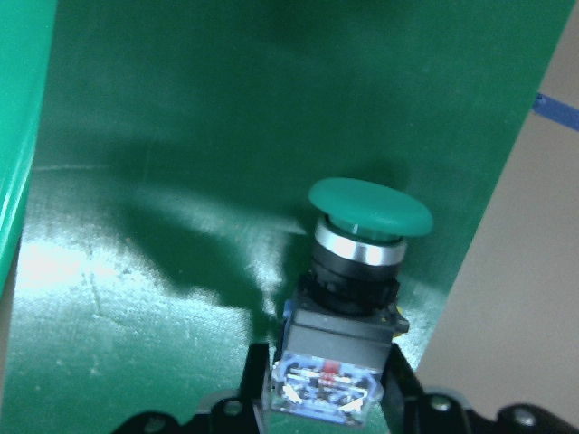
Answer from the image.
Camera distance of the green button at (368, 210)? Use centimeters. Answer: 12.1 centimeters
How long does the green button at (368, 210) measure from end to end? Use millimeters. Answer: 38 millimeters
